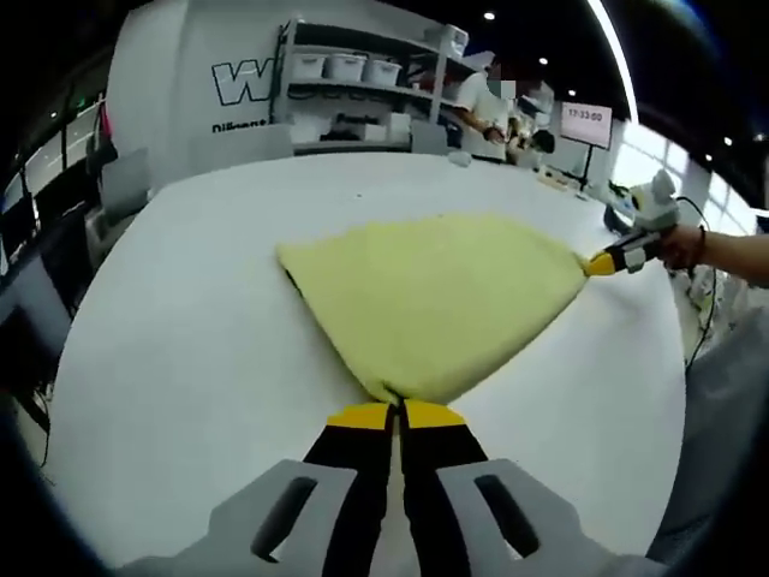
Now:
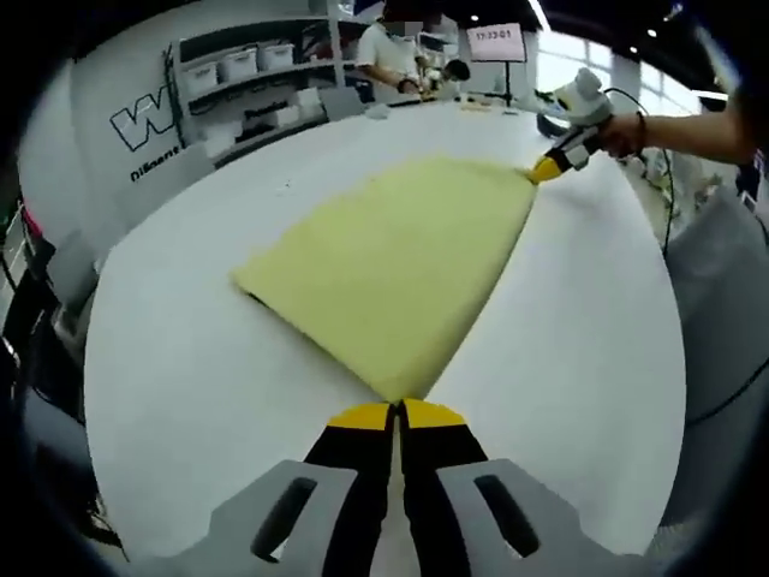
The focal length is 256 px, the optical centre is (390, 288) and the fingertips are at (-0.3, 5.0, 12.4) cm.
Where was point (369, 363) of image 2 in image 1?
[377, 375]
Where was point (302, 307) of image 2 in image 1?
[331, 304]
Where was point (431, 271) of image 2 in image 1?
[468, 318]
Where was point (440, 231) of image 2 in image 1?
[488, 286]
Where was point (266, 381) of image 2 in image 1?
[271, 359]
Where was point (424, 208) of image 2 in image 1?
[479, 261]
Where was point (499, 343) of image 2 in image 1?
[508, 404]
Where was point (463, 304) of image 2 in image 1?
[484, 355]
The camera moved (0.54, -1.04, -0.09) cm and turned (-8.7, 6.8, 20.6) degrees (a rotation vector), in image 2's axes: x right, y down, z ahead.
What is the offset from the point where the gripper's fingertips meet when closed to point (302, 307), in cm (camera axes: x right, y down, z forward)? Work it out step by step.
Match in image 1: (331, 304)
Lens distortion: small
With the camera's turn undone = (331, 304) rotated by (8.7, -6.8, -20.6) degrees = (302, 292)
Parallax in y = 292 - 307 = -15 px
Pixels from centre = 292 - 288 = 4 px
Depth = (focal length * move down - pixels from centre * move ahead) / parallax = (256 * (-1.04) - 4 * (-0.09)) / (-15) = (-266.24 - (-0.36)) / (-15) = -265.88 / (-15) = 17.7 cm
Right of the camera ~ -6.4 cm
Down from the camera ~ 1.4 cm
Offset = (right, down, depth) - fingertips = (-6.4, 1.4, 17.7) - (-0.3, 5.0, 12.4) = (-6.1, -3.6, 5.3) cm
If I closed now, would that point be between the fingertips? no
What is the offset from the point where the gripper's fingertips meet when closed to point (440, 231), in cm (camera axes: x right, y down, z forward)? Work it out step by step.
Match in image 1: (488, 286)
Lens distortion: small
With the camera's turn undone = (488, 286) rotated by (8.7, -6.8, -20.6) degrees = (443, 220)
Parallax in y = 220 - 231 = -11 px
Pixels from centre = 220 - 288 = -68 px
Depth = (focal length * move down - pixels from centre * move ahead) / parallax = (256 * (-1.04) - (-68) * (-0.09)) / (-11) = (-266.24 - 6.12) / (-11) = -272.36 / (-11) = 24.8 cm
Right of the camera ~ 5.0 cm
Down from the camera ~ -5.7 cm
Offset = (right, down, depth) - fingertips = (5.0, -5.7, 24.8) - (-0.3, 5.0, 12.4) = (5.3, -10.7, 12.4) cm
If I closed now, would that point be between the fingertips? no
